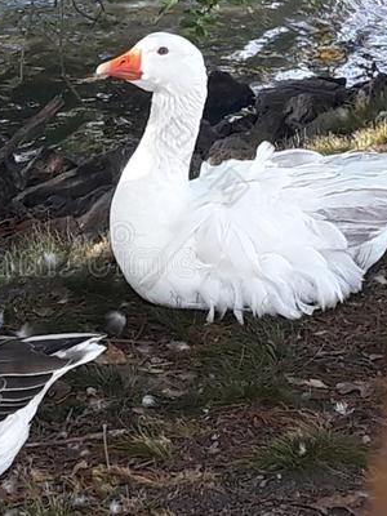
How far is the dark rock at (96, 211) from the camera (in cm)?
679.1
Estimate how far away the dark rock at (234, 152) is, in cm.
796.1
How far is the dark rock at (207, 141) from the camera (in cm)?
896.9
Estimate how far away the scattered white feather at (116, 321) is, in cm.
473.4
